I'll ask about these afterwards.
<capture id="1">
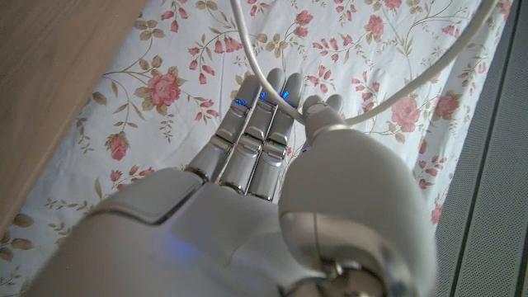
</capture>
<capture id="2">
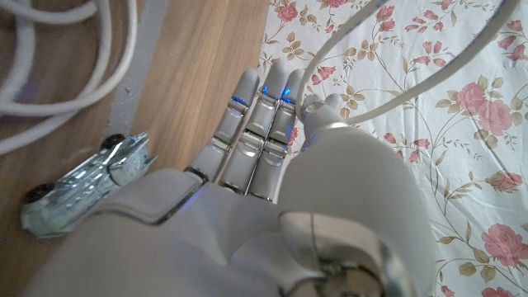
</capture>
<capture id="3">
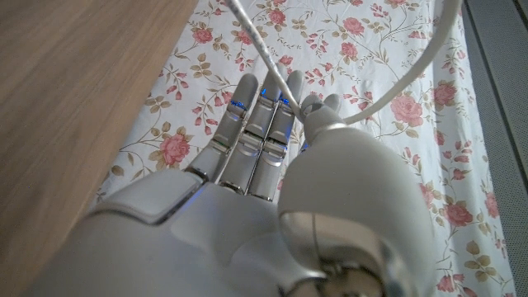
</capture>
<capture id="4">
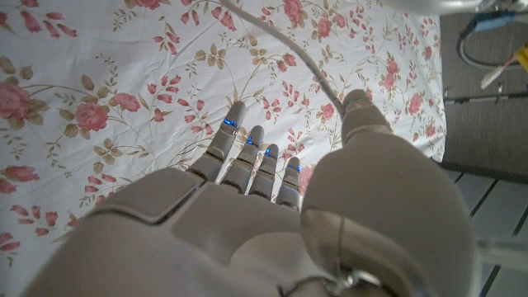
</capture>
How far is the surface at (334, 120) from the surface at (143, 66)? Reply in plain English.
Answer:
About 48.1 centimeters.
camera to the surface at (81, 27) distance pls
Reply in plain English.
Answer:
The depth is 31.7 centimeters.
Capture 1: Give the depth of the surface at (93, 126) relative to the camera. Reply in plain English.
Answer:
The depth is 32.1 centimeters.
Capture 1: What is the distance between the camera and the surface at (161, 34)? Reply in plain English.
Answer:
34.8 centimeters or so.
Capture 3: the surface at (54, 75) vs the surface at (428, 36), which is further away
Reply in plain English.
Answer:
The farther one is the surface at (428, 36).
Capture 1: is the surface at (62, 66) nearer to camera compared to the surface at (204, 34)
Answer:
yep
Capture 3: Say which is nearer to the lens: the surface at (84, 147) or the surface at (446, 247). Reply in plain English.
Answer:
Looks like the surface at (84, 147).
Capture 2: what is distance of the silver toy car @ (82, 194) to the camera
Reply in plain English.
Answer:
It's 10.8 centimeters away.
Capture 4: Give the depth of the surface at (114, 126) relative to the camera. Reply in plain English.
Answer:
Maybe 36.1 centimeters.
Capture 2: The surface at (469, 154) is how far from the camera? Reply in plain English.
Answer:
Around 33.5 centimeters.
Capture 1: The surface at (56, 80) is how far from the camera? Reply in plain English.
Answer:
24.5 centimeters.
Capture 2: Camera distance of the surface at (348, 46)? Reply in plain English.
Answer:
41.0 centimeters.
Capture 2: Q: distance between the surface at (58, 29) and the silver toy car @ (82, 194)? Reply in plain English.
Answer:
Around 8.5 centimeters.
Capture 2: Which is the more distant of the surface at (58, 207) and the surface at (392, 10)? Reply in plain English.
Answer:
The surface at (392, 10) is further.
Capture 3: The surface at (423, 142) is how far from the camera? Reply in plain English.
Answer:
44.0 centimeters from the camera.
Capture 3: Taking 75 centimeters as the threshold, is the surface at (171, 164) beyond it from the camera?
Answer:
nope
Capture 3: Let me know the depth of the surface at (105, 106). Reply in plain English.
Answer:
It's 29.3 centimeters away.
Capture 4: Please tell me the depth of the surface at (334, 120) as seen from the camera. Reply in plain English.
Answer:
54.0 centimeters.
